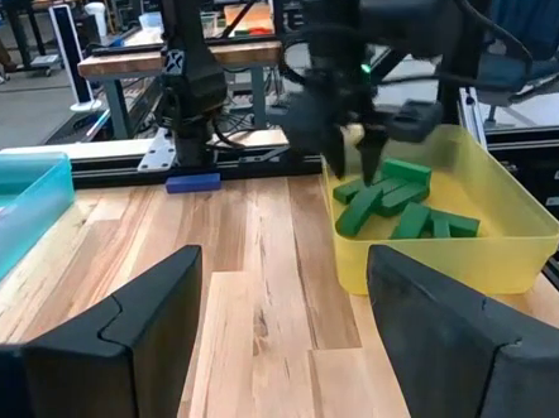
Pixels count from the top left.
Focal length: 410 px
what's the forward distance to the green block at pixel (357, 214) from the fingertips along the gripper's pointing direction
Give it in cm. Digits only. 32.6
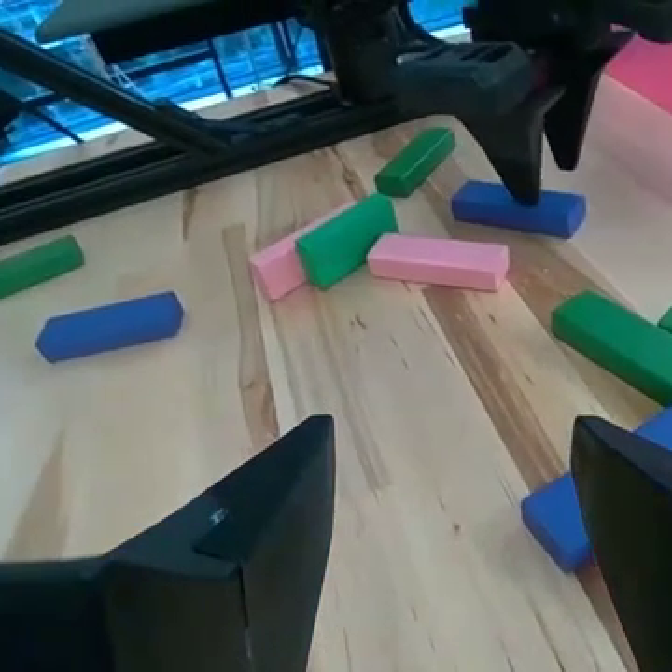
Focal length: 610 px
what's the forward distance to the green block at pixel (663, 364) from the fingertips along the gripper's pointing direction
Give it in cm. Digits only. 12.7
